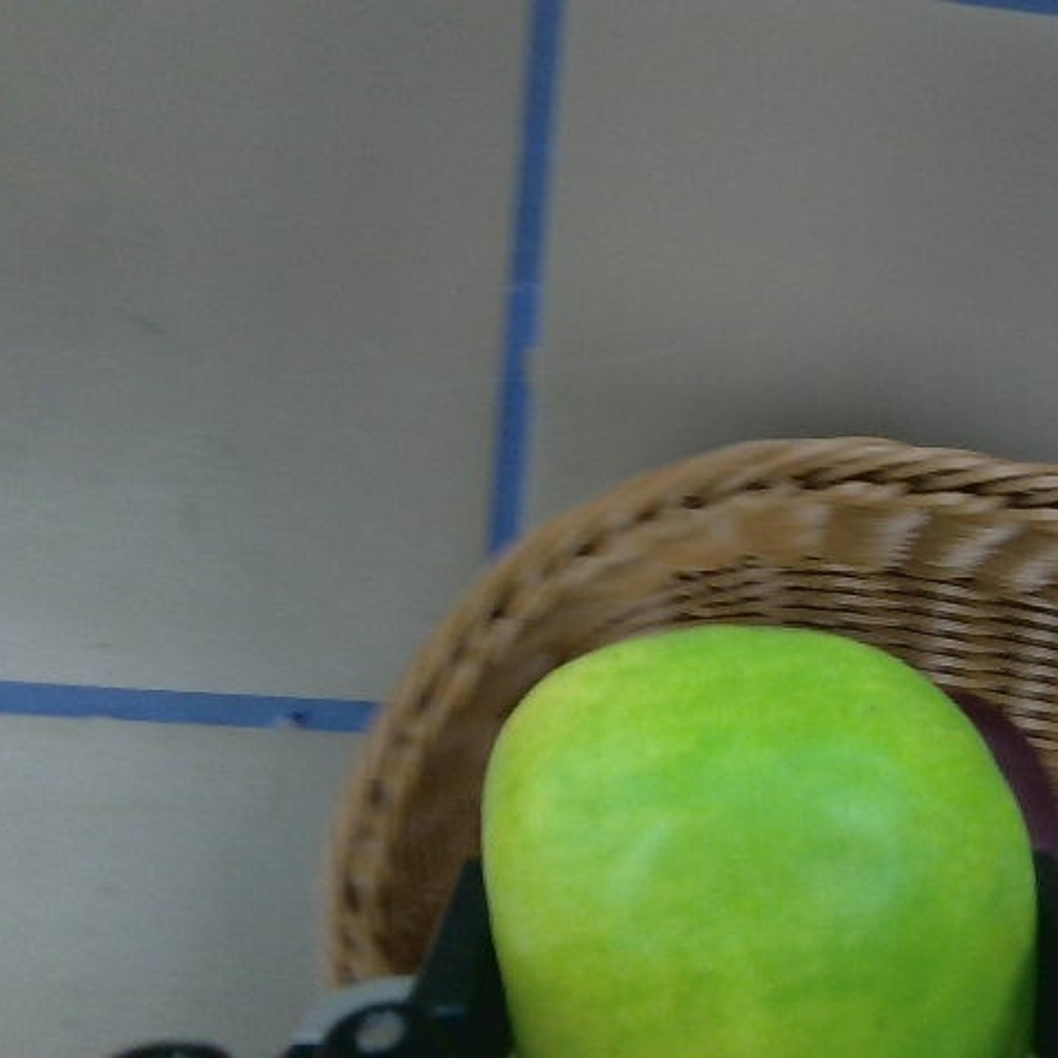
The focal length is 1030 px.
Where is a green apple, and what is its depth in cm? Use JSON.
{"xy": [757, 843], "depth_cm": 14.0}
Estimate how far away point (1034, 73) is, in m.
0.321
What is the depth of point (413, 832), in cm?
26.5
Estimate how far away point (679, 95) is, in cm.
31.1
